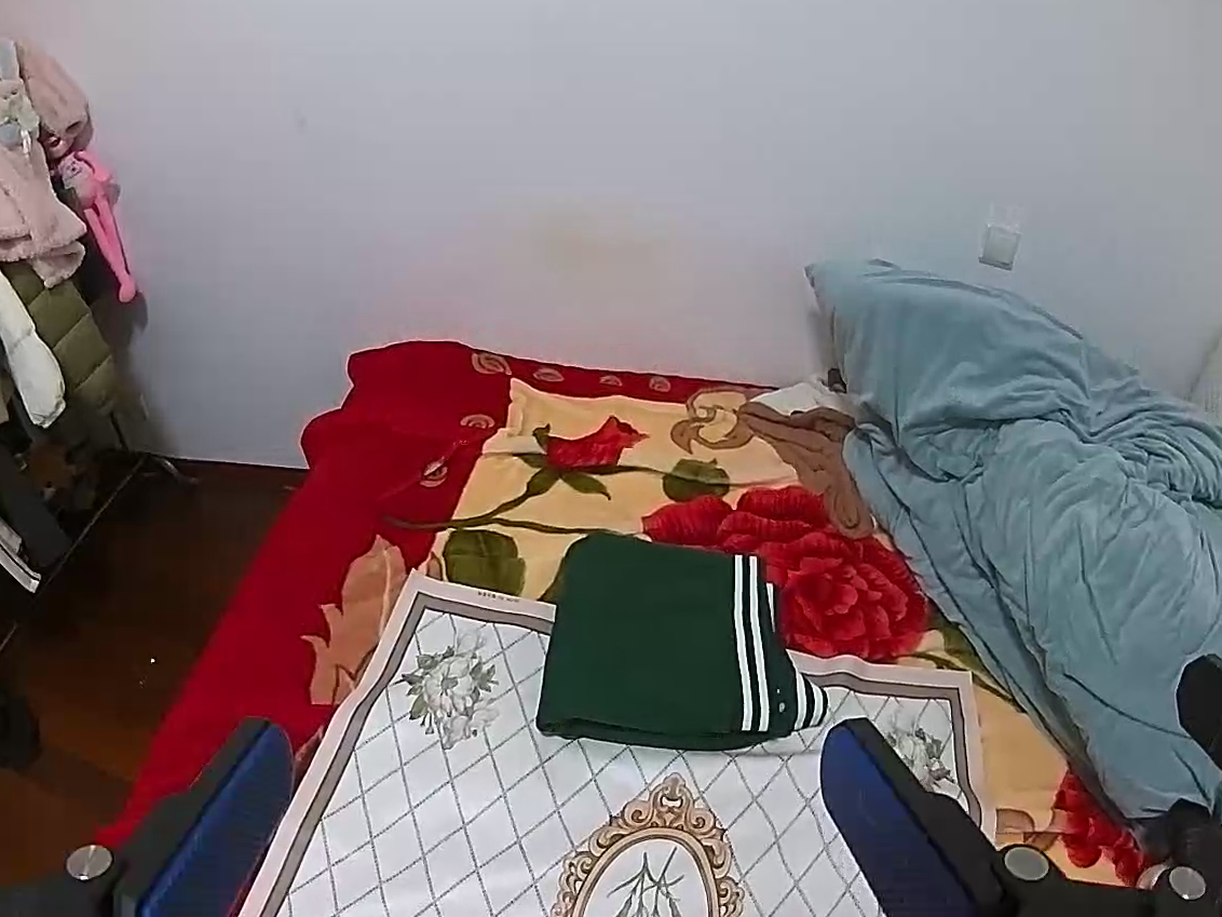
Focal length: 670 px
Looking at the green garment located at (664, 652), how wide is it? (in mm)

Close to 284 millimetres.

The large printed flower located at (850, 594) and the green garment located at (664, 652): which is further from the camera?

My answer is the large printed flower.

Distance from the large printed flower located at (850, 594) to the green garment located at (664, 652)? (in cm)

Approximately 31.6 centimetres.

